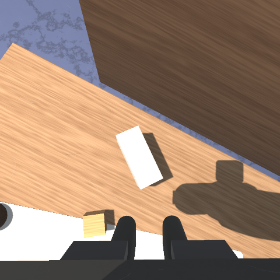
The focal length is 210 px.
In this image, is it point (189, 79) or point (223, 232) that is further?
point (189, 79)

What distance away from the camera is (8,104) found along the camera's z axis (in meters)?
0.38

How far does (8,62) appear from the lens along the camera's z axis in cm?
38.7

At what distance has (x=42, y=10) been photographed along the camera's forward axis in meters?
1.06

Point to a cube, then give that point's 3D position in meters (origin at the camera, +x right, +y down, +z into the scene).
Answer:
[94,223], at (-0.070, 0.131, 0.326)

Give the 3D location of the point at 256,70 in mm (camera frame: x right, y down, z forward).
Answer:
(265, -158, 452)

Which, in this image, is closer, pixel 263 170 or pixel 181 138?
pixel 181 138

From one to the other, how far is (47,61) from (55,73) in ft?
0.09

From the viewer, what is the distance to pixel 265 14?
331 millimetres

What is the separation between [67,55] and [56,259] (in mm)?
947

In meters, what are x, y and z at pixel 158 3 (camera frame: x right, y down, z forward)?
(0.038, -0.280, 0.420)

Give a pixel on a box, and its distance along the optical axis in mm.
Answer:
(139,157), 309 mm

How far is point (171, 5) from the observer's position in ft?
1.34

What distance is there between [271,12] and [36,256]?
55.0 cm

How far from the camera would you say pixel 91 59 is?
1.04 m

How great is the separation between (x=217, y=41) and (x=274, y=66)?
12.9 centimetres

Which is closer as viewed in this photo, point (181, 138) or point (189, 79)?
point (181, 138)

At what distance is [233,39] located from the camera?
40.8 centimetres

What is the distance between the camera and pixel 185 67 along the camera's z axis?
57.3 cm
